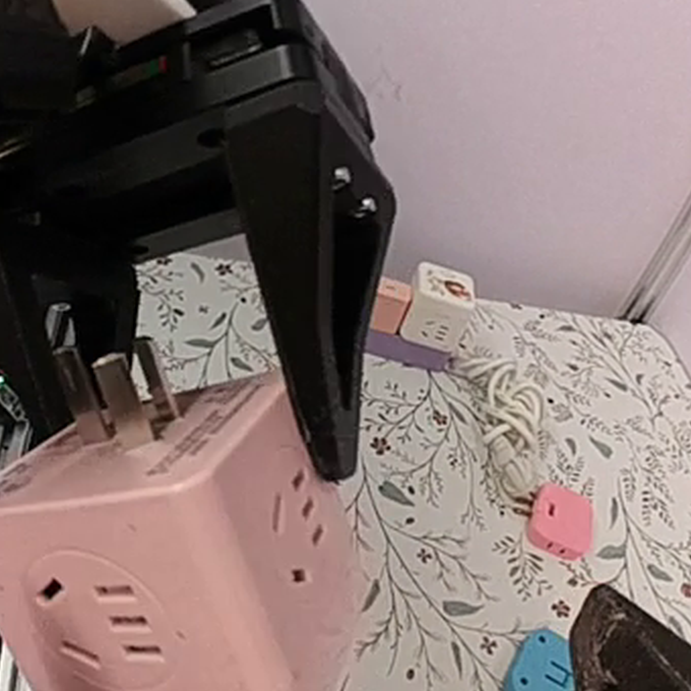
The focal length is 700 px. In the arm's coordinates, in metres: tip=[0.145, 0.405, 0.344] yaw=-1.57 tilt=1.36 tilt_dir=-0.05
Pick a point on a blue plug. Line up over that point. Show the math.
Blue plug: pixel (537, 683)
Going straight down, the gripper lands at: (257, 672)
Offset right in the image ≈ 0.264 m
Offset up in the image ≈ 0.112 m
Image right, in the arm's axes = (cos(yaw), sin(yaw)) = (cos(-1.57), sin(-1.57)) = (0.001, -1.000)
Image up, in the arm's axes = (-sin(yaw), cos(yaw)) = (1.000, 0.001)
Move = offset right · image right + offset up · image up = 0.264 · (0.001, -1.000) + 0.112 · (1.000, 0.001) = (0.112, -0.264) m
Goal = tip + move = (0.145, 0.405) + (0.112, -0.264) = (0.257, 0.141) m
Distance to move = √(0.112² + (-0.264)²) = 0.287 m
Already lined up (within 0.02 m)? 0.287 ≥ 0.02, so no
